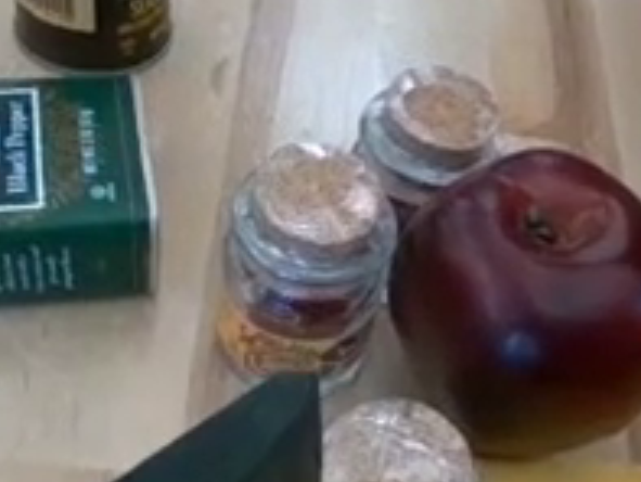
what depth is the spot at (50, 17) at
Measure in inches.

The spot at (50, 17) sits about 12.9in away.

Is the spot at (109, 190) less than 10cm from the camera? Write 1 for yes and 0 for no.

0

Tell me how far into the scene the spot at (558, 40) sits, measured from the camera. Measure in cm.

I'd estimate 39.0cm.

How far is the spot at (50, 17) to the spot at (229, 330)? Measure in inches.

Around 4.8in.

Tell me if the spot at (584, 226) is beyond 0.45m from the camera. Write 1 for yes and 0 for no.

0

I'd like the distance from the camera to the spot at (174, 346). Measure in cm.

Approximately 28.2cm.

